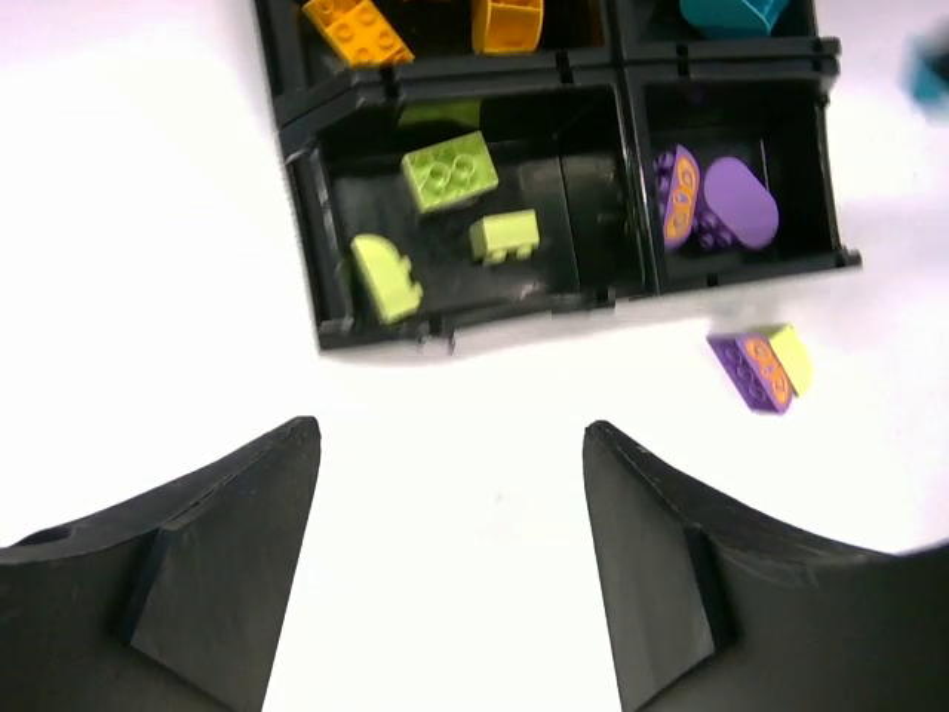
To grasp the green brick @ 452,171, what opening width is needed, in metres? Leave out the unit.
0.034
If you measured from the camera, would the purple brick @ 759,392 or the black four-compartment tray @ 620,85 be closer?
black four-compartment tray
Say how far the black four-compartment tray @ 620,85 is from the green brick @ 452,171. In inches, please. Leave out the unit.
3.9
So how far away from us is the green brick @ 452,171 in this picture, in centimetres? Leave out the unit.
33.0
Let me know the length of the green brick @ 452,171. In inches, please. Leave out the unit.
2.0
